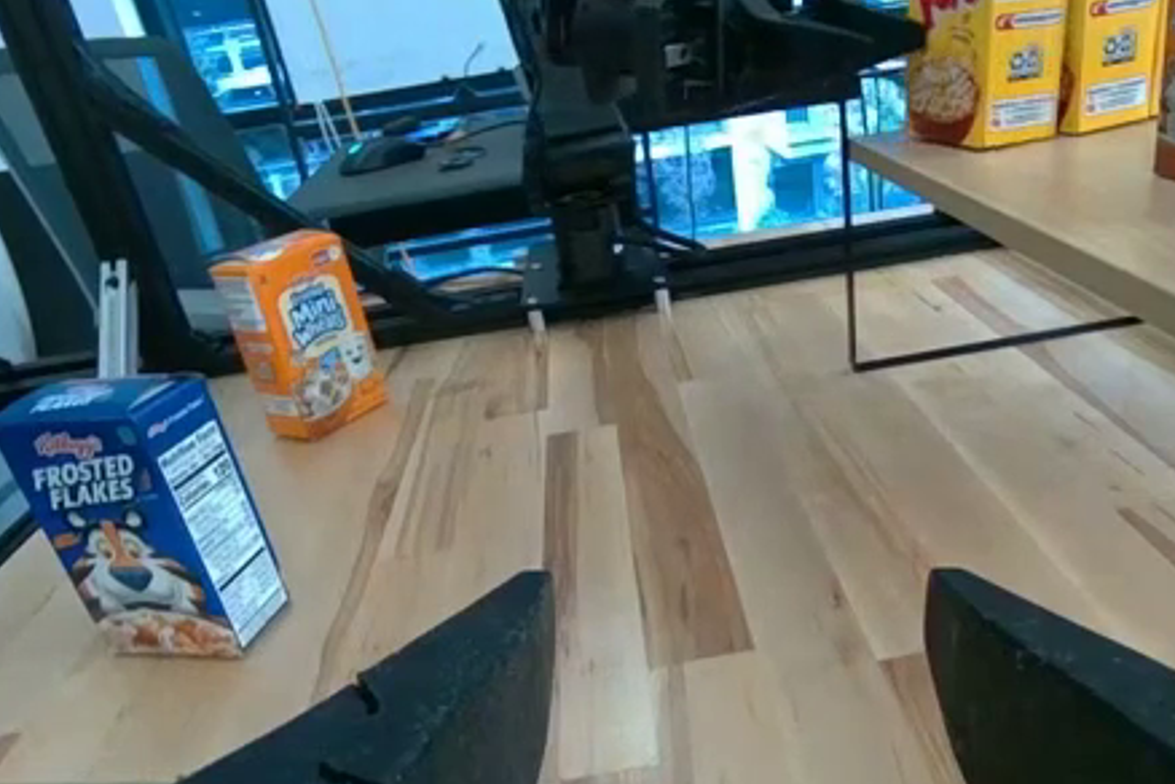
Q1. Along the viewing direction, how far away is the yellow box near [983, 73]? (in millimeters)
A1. 404

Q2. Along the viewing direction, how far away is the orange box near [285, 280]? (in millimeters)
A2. 554

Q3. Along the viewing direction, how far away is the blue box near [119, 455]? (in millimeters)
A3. 344

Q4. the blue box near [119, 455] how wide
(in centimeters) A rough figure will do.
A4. 8

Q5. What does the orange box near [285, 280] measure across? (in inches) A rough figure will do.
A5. 3

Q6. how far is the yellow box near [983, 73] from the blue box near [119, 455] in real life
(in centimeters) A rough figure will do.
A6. 41

